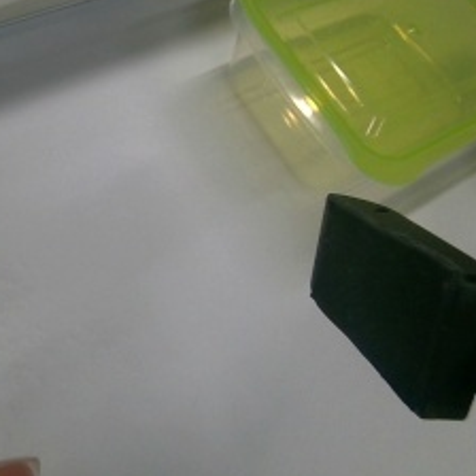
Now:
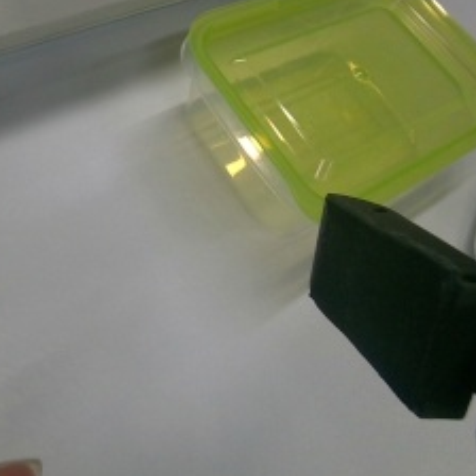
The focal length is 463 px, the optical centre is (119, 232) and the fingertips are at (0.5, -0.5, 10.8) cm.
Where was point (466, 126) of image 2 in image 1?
out of view
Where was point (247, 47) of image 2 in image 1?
[299, 3]
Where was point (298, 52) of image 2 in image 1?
[351, 9]
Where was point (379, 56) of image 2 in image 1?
[432, 15]
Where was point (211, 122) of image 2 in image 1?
[259, 81]
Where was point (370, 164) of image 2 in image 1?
[422, 122]
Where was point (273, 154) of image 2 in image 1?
[326, 110]
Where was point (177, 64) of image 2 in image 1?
[226, 21]
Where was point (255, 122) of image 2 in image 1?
[308, 79]
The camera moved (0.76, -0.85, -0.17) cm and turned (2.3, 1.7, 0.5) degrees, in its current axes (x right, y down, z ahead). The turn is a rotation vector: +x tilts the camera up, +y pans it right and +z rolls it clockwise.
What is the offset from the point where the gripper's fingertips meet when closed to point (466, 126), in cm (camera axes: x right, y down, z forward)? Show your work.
In image 1: out of view, so can't triangulate
Estimated depth ≈ 22.3 cm
Right of the camera ≈ 16.9 cm
Down from the camera ≈ -5.2 cm
Offset = (right, down, depth) - fingertips = (16.9, -5.2, 22.3) - (0.5, -0.5, 10.8) = (16.4, -4.7, 11.5) cm
Between the fingers? no
